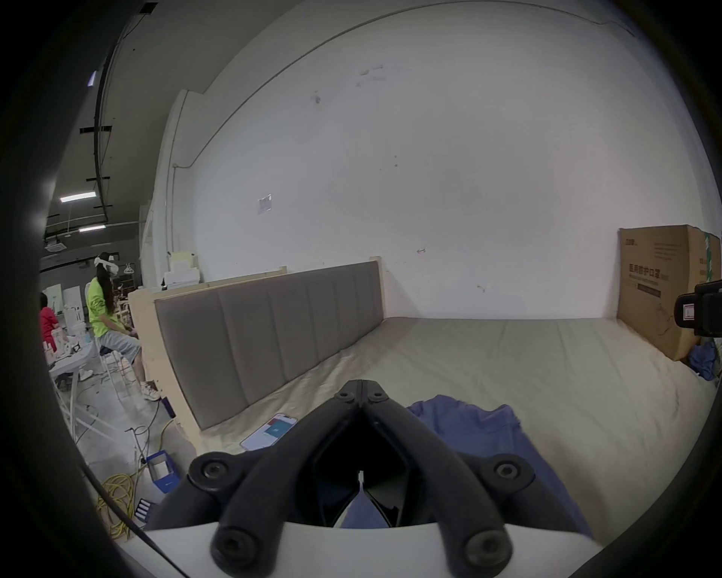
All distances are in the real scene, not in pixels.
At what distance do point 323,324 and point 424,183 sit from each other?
951 mm

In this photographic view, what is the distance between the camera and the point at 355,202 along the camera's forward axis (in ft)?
4.393

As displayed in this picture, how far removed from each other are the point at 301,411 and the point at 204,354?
0.960 feet

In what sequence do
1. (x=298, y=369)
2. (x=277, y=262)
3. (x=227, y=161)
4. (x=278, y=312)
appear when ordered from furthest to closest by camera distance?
(x=227, y=161)
(x=277, y=262)
(x=298, y=369)
(x=278, y=312)

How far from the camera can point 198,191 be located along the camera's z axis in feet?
8.217

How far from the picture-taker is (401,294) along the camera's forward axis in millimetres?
1301

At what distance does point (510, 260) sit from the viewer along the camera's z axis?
951mm

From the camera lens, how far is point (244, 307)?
532 millimetres

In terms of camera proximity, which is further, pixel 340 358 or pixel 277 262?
pixel 277 262

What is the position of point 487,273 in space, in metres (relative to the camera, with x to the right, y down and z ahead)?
(0.684, -0.087, 1.027)

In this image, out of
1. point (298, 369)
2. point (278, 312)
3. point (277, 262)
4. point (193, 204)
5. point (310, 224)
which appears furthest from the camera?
point (193, 204)

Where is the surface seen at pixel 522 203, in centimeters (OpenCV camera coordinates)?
(84.9, -45.3, 85.5)

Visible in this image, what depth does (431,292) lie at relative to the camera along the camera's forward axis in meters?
1.207

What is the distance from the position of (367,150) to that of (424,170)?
0.425 m

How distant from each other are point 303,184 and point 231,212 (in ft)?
3.851

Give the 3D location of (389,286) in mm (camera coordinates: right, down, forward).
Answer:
(173, -20, 1334)

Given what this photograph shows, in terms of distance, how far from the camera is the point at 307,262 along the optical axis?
1631 millimetres

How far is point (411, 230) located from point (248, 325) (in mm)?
1002

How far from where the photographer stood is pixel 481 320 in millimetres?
1034

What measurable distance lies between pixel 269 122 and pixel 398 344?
2.332m

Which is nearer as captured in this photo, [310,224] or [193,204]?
[310,224]

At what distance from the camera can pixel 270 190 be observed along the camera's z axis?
5.600 ft

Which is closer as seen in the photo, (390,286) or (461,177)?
(461,177)
